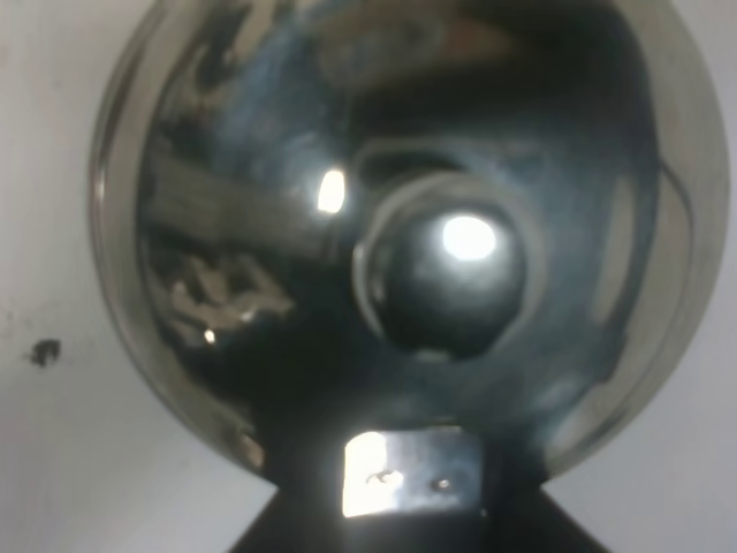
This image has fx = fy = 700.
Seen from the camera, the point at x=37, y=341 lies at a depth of 18.0 cm.
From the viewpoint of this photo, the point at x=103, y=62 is 16.2 cm away.
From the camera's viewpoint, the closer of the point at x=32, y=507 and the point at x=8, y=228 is the point at x=8, y=228.
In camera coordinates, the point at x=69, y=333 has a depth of 18.6 cm.
